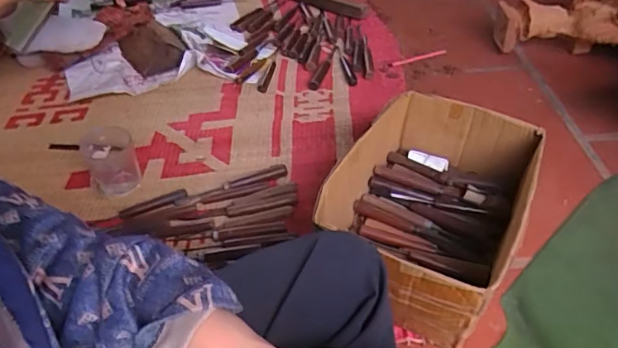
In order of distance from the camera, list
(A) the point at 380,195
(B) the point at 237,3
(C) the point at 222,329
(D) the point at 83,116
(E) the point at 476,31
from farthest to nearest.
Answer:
1. (B) the point at 237,3
2. (E) the point at 476,31
3. (D) the point at 83,116
4. (A) the point at 380,195
5. (C) the point at 222,329

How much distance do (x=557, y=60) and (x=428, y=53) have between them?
28.6 cm

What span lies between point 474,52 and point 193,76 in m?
0.637

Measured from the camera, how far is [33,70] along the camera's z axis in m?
1.088

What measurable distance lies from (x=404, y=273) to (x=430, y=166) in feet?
0.914

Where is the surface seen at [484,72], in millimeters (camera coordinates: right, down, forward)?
(379, -221, 1074)

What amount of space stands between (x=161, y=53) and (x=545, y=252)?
97.6 cm

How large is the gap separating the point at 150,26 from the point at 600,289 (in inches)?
41.85

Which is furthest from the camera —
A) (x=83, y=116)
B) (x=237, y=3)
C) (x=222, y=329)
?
(x=237, y=3)

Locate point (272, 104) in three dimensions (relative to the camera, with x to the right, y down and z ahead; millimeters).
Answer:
(-78, -146, 1024)

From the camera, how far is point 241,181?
0.869 m

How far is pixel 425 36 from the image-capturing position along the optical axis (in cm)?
121.9

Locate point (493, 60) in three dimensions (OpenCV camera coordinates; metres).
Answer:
(0.403, -0.248, 1.086)

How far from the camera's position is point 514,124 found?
29.10 inches

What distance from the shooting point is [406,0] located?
130.9 centimetres

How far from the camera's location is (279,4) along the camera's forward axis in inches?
51.08

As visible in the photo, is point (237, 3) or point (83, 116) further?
point (237, 3)

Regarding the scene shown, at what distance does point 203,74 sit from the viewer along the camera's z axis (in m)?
1.079

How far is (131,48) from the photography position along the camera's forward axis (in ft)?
3.721

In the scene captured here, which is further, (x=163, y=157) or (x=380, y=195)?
(x=163, y=157)

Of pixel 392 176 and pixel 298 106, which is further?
pixel 298 106

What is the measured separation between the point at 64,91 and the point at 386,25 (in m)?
0.781

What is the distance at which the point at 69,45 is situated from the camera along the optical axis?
1048mm
